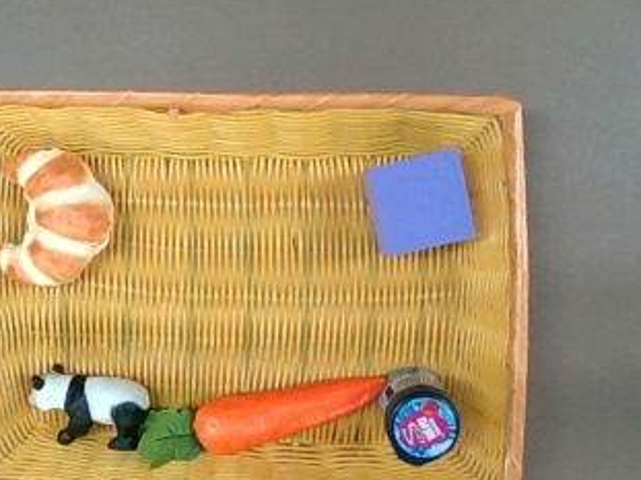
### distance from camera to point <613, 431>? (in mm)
Estimated at 607 millimeters.

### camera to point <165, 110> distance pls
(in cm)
Looks like 54.4 centimeters.

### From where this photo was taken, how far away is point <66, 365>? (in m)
Estimated at 0.596 meters.

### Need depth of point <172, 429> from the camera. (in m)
Around 0.566 meters.

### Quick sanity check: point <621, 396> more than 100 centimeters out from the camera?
no

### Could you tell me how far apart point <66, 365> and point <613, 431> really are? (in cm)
41.8 centimeters

